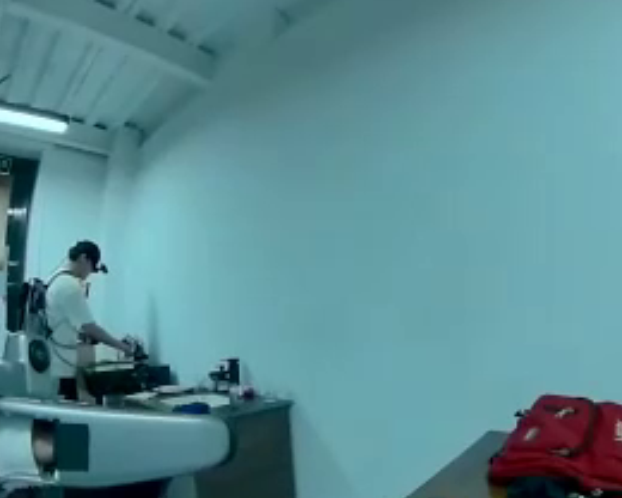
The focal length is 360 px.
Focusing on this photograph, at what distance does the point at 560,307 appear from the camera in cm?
80.7

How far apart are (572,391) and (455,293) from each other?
465mm

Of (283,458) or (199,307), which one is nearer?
(283,458)

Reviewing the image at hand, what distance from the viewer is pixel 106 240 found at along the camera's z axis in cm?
367.0

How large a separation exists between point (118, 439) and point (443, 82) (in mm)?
1391

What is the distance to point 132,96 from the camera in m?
3.247

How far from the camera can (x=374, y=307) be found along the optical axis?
4.208 ft

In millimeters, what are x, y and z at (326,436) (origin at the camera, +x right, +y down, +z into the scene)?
(30, 755, 1363)

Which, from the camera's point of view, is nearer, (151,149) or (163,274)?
(163,274)

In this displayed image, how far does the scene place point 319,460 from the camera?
1.376m

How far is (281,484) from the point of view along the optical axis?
1.418m

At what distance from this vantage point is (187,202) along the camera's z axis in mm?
2578

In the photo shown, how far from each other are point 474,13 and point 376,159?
0.666 meters

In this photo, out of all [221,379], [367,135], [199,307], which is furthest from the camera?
[199,307]

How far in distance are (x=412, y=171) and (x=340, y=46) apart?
32.91 inches

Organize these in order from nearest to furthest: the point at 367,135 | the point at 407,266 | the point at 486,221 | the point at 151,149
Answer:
the point at 486,221
the point at 407,266
the point at 367,135
the point at 151,149

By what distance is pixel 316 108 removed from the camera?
171.8 centimetres

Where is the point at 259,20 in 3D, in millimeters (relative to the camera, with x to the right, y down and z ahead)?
(-384, -1425, 2270)

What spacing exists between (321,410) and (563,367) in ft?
3.189

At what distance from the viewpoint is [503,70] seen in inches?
41.98

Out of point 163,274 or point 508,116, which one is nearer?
point 508,116

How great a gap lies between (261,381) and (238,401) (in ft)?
0.536

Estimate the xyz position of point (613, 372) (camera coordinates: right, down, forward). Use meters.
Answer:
(0.759, 0.291, 0.665)
